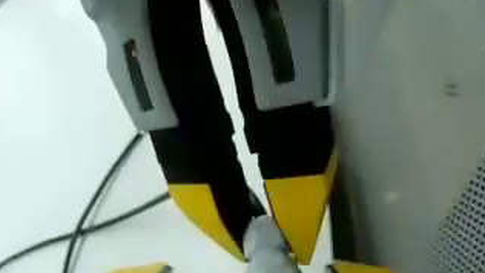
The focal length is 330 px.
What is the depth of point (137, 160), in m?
0.31
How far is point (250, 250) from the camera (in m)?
0.11
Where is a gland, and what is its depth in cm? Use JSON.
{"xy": [267, 266], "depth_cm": 10.5}
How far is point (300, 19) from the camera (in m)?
0.08
